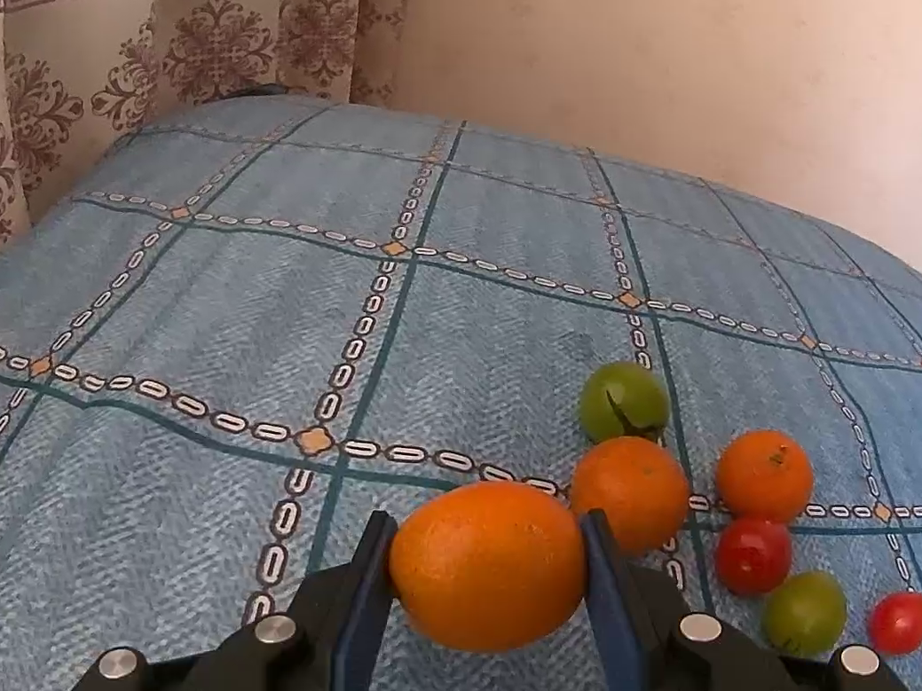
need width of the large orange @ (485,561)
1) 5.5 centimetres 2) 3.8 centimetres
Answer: 2) 3.8 centimetres
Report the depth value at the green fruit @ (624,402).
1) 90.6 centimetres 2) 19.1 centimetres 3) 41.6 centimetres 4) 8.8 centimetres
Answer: 2) 19.1 centimetres
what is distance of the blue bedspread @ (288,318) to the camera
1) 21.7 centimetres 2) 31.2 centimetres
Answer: 1) 21.7 centimetres
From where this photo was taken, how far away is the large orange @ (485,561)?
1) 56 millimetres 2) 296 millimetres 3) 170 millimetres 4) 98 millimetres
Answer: 4) 98 millimetres
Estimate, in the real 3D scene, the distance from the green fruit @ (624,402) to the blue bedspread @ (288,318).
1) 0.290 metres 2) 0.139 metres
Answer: 2) 0.139 metres
